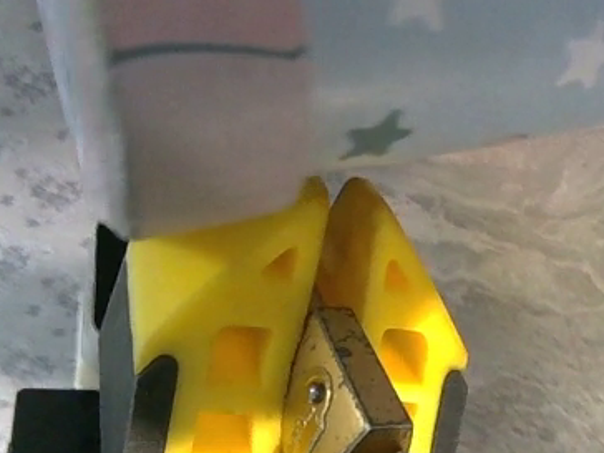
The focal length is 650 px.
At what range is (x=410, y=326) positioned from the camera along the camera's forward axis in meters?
0.112

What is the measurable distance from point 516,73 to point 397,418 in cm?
5.0

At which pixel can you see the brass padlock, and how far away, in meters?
(342,402), 0.092 meters

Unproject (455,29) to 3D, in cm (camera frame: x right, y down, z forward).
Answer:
(1.4, -1.8, 6.0)

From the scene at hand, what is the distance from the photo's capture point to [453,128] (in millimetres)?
67

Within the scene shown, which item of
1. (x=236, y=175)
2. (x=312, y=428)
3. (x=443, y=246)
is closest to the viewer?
(x=236, y=175)

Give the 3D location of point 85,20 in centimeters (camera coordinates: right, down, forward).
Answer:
(-1.6, -1.5, 5.2)

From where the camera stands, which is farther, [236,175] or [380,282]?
[380,282]

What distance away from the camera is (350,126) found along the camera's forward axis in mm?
63

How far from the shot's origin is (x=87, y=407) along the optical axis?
0.154 meters

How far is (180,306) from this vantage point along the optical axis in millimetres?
99

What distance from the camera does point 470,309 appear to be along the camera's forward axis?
14.7 cm

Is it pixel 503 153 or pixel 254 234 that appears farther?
pixel 503 153

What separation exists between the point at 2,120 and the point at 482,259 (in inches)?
26.72

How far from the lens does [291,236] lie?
102mm

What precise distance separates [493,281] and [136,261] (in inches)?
2.87

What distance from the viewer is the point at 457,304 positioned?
0.152 m

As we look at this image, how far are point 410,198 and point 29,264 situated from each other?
2.043ft
